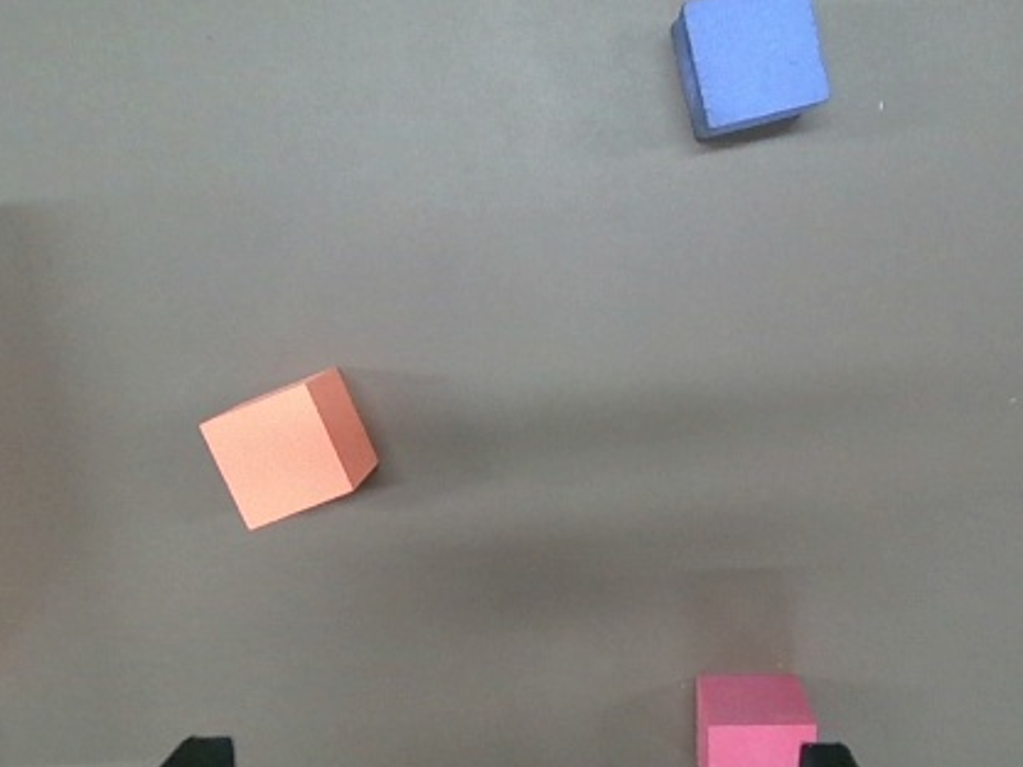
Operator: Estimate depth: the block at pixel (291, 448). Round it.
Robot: 48 cm.
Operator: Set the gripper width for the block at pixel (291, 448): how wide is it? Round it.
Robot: 8 cm.
